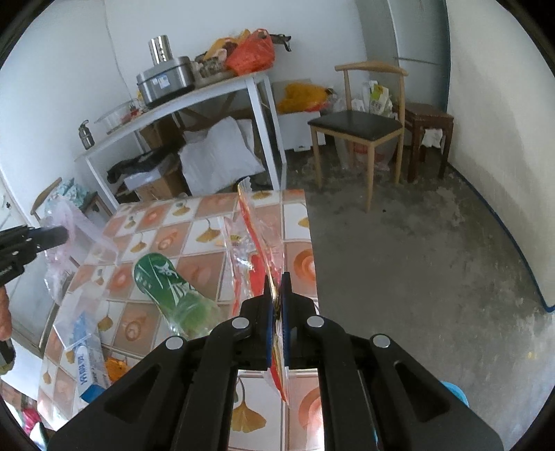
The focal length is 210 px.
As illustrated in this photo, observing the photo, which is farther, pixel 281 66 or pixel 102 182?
pixel 281 66

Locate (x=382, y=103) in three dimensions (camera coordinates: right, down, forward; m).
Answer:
(0.813, -0.947, 1.249)

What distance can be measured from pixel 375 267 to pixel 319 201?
500 millimetres

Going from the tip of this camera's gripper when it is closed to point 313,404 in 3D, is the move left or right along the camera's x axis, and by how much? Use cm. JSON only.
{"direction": "right", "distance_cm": 4.0}

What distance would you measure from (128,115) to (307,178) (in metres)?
1.245

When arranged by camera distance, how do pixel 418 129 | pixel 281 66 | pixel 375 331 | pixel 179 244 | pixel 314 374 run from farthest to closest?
pixel 281 66, pixel 418 129, pixel 375 331, pixel 179 244, pixel 314 374

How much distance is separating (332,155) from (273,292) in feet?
5.157

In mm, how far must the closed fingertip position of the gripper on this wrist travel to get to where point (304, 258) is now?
182

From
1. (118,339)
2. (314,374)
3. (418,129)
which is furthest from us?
(418,129)

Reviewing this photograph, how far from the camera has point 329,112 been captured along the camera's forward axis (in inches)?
58.32

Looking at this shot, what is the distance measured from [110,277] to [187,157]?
3.406 feet

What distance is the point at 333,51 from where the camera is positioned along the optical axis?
1.402 metres

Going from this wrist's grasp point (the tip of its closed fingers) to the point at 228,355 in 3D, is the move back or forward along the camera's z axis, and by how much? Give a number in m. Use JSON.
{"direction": "back", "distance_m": 0.068}

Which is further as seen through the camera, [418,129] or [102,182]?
[102,182]

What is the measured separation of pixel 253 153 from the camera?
140.5cm

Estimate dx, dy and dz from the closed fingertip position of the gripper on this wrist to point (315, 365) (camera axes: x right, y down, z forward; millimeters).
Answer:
(14, 14, -63)

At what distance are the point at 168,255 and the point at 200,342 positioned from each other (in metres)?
0.347

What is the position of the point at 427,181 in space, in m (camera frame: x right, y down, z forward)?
(0.972, -0.301, 1.074)

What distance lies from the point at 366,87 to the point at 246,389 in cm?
217.2

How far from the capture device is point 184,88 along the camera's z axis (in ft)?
2.426

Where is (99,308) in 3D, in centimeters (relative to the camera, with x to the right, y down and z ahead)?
(-35.5, 16.1, 30.0)

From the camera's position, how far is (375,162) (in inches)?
48.20

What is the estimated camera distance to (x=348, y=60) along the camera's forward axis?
1448mm

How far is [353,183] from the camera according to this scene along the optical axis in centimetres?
120.4

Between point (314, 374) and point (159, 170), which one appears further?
point (159, 170)

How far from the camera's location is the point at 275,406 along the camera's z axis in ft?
0.539

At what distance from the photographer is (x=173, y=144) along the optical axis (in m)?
1.267
